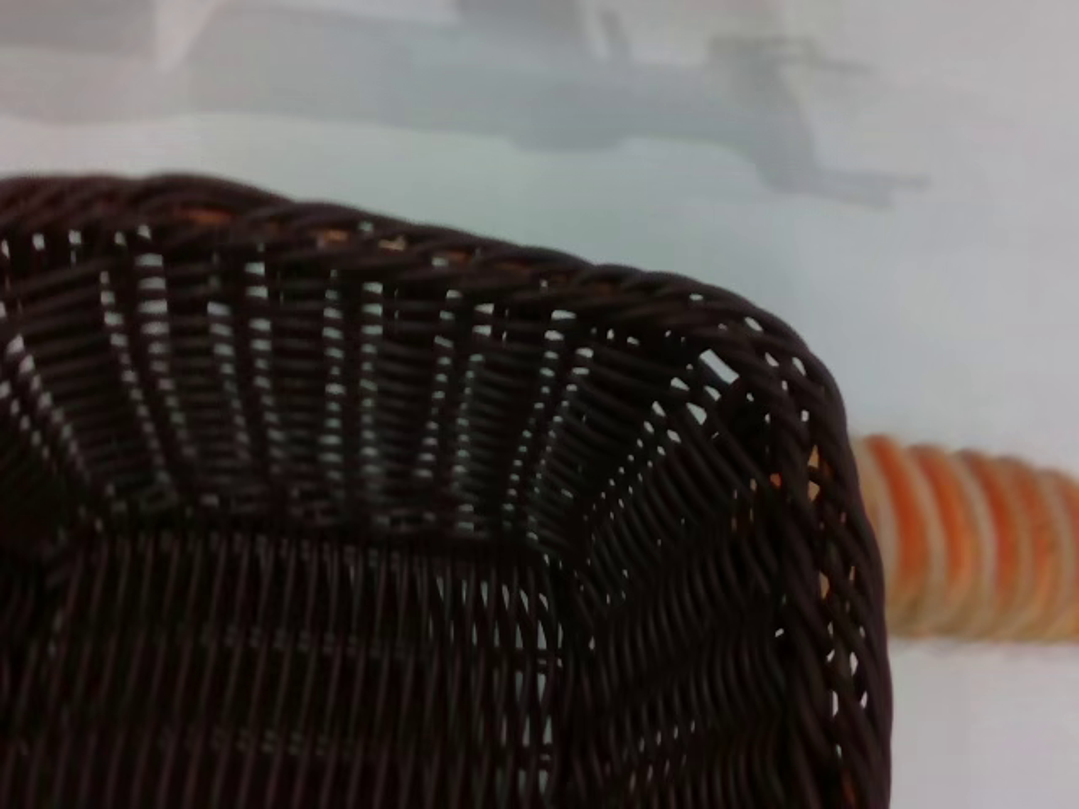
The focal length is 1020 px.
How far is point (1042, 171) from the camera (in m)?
0.480
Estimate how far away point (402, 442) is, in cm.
25.2
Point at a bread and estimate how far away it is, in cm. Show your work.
Position in the image: (970, 536)
Edges: (966, 450), (966, 639)
Span in pixels = 639 - 450 = 189 px
Real span ≈ 5.7 cm
Depth = focal length × real span / span in pixels = 1020 × 5.7 / 189 = 30.8 cm
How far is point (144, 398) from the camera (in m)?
0.233
